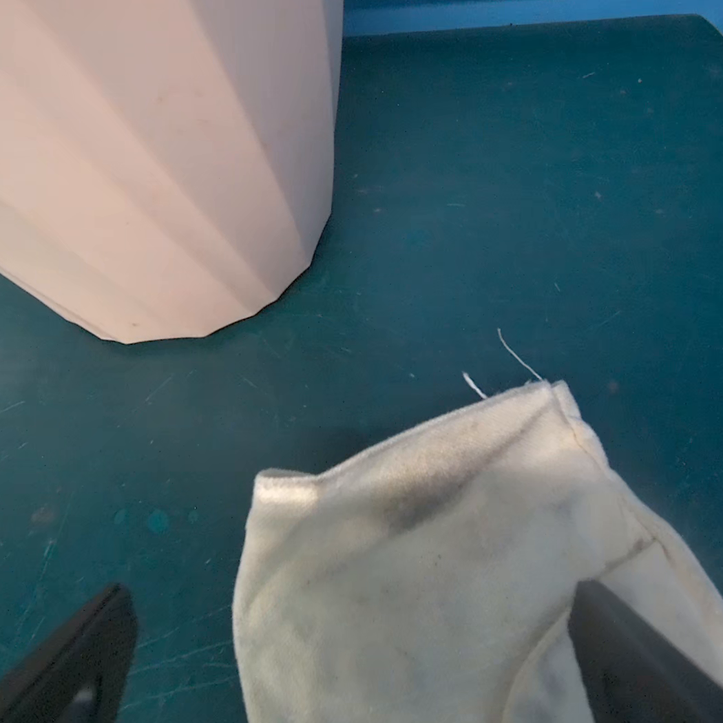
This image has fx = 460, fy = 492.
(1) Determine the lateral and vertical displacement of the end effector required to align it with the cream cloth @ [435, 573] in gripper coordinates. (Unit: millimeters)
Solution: You'd move 24 millimeters right and 38 millimeters down.
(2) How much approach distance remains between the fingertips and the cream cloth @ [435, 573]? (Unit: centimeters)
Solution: Approximately 4.4 centimeters.
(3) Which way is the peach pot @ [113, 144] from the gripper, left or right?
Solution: Left, no doubt.
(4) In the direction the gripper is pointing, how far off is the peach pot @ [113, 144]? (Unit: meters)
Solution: 0.077 meters from the fingertips.
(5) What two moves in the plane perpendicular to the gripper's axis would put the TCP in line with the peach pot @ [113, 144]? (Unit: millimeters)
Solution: You'd move 70 millimeters left and 80 millimeters up.
